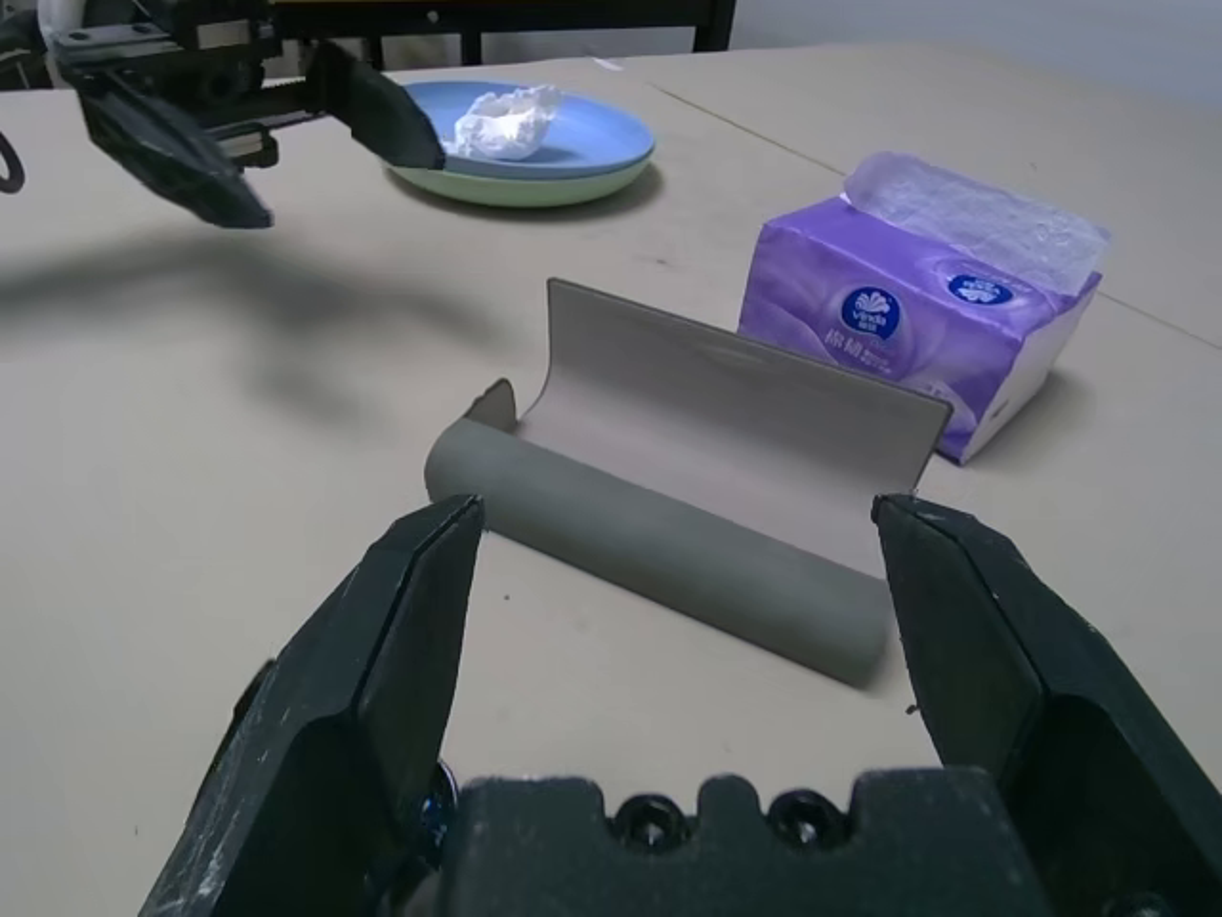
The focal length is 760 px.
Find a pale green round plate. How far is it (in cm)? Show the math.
Pixel: (493, 191)
Endpoints: (421, 188), (631, 182)
Apparent span = sqrt((631 - 421)^2 + (188 - 182)^2) = 210 px
True span: about 13.1 cm
Distance from the camera = focal length * true span / apparent span = 760 * 13.1 / 210 = 47.4 cm
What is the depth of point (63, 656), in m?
0.199
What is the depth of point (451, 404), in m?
0.304
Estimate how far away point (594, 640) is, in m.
0.221
